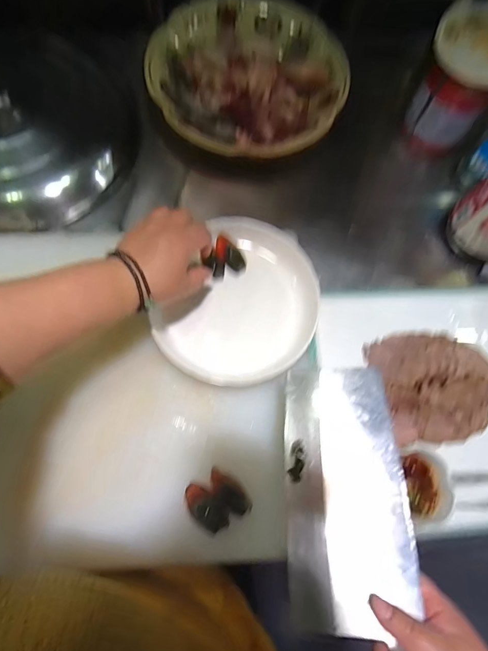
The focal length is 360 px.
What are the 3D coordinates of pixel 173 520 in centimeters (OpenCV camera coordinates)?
(-7.6, 21.0, 37.4)

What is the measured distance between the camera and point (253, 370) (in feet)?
1.333

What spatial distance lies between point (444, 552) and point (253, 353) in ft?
4.429

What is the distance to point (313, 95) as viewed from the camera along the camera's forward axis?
553mm

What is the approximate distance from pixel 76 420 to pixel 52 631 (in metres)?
0.249

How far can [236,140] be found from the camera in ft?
1.686

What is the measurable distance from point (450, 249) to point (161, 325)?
1.409ft

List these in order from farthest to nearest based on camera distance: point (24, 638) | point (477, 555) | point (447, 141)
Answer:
point (477, 555)
point (447, 141)
point (24, 638)

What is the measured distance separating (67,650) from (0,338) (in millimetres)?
193

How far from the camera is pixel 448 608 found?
10.43 inches

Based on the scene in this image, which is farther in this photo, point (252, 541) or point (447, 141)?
point (447, 141)

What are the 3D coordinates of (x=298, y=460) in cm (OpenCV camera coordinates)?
(4.7, 12.1, 31.8)

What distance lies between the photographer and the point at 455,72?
499mm

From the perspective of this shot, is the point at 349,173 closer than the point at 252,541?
No

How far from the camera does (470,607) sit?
1.188 metres

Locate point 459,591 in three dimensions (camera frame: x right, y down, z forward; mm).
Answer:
(727, 904, 1210)

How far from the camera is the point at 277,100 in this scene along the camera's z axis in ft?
1.780

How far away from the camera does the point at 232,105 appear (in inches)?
20.64

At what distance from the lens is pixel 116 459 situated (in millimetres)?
394

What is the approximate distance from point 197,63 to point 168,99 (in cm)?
7.5

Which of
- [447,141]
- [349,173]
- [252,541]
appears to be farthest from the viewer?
[349,173]

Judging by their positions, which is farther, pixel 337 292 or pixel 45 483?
pixel 337 292

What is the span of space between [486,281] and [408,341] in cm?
17.7
